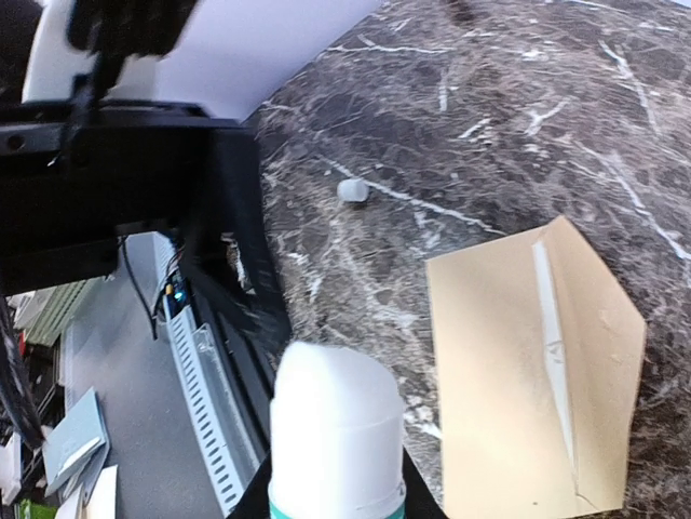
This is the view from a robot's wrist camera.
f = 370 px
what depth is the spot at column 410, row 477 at About 6.8 cm.
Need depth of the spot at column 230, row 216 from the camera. Depth: 12.1 cm.
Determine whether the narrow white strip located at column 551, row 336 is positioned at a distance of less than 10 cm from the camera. No
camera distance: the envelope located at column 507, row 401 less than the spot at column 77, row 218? No
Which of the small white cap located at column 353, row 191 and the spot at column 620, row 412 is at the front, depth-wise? The spot at column 620, row 412 is nearer the lens.
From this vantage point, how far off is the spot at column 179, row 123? 11.8 cm or so.
